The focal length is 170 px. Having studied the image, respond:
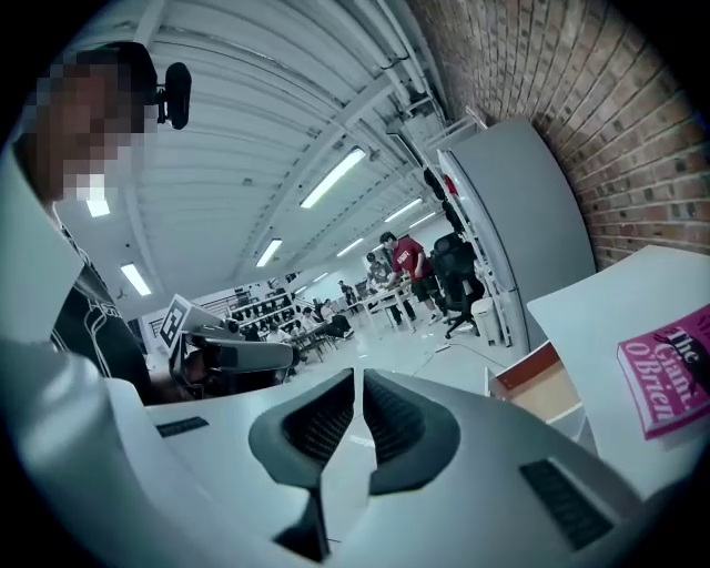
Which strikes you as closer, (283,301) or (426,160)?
(426,160)

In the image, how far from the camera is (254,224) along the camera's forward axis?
8.977ft

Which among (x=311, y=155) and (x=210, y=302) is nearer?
(x=311, y=155)

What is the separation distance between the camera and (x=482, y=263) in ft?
3.881

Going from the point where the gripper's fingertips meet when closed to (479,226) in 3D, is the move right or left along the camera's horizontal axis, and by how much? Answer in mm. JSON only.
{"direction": "right", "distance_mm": 757}

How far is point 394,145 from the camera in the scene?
232.5 centimetres

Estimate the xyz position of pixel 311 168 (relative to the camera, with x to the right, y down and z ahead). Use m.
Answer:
(-0.618, -1.606, 1.922)

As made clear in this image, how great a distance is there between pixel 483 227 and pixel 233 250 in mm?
4095

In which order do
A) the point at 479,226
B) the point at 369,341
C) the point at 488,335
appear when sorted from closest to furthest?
1. the point at 479,226
2. the point at 488,335
3. the point at 369,341

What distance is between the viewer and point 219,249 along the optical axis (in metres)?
2.744

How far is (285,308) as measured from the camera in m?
4.311

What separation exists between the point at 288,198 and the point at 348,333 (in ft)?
10.432

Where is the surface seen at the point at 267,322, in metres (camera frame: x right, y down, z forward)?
(-2.369, 0.923, 4.078)

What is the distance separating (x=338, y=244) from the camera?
15.045 ft

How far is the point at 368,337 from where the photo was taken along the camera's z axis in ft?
11.238

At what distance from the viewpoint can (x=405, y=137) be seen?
1842mm

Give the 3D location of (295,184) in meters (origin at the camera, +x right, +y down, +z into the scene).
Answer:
(-0.882, -1.476, 2.094)

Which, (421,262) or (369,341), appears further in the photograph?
(369,341)

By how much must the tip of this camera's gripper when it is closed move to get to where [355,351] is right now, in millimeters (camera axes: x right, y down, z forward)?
(-24, 1133, 2891)

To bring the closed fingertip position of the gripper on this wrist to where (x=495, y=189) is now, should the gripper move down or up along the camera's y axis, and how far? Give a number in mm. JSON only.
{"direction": "up", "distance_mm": 552}

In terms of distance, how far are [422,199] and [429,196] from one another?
10.26 inches

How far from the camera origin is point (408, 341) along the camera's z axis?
243.6 centimetres

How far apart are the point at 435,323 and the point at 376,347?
41.90 inches

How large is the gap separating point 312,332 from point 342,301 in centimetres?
124.4

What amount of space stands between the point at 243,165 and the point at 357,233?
3.279 meters

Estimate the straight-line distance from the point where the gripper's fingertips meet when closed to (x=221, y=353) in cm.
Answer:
13.1

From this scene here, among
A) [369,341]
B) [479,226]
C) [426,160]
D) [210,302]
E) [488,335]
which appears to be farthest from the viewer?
[210,302]
